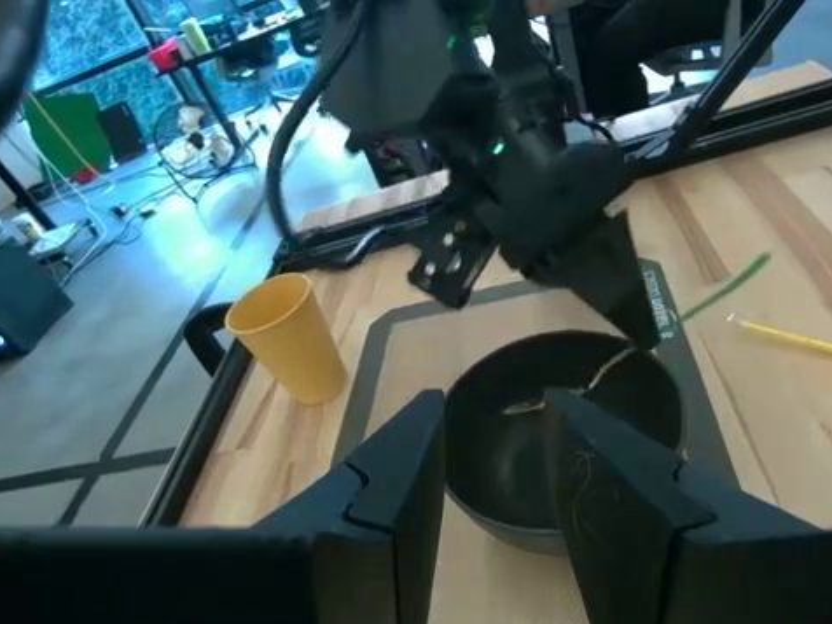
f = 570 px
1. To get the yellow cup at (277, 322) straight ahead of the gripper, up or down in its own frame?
It's down.
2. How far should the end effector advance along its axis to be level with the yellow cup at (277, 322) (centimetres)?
34.8 centimetres ahead.
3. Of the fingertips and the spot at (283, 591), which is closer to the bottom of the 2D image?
The spot at (283, 591) is closer to the bottom edge than the fingertips.
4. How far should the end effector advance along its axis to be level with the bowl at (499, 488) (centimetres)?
22.7 centimetres ahead.
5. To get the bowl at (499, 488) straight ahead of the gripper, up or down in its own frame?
You'd move down.
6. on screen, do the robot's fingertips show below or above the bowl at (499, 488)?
The robot's fingertips appear above the bowl at (499, 488) in the photo.
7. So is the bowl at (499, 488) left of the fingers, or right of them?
Pretty sure it's right.
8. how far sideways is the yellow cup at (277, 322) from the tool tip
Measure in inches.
That's 6.0 inches to the left.
